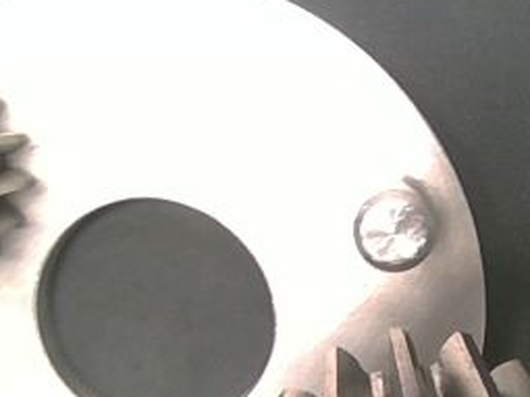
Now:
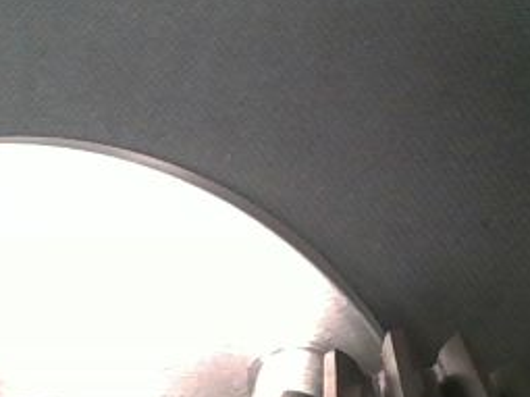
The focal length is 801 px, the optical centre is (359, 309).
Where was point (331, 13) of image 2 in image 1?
out of view
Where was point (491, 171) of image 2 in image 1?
out of view
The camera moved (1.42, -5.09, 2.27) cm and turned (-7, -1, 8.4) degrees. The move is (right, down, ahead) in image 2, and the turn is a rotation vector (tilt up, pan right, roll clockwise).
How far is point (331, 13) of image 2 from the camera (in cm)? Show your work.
Same point in image 1: out of view, so can't triangulate
Estimated depth ≈ 11.9 cm
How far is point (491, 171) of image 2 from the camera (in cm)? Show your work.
Same point in image 1: out of view, so can't triangulate
Estimated depth ≈ 12.8 cm
